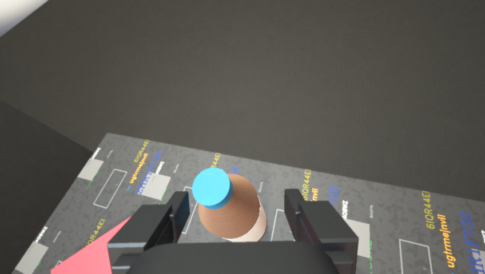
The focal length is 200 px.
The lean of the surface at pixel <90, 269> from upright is 90 degrees.
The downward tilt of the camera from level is 57 degrees.
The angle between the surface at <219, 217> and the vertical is 26 degrees.
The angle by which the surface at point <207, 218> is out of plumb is 26 degrees.
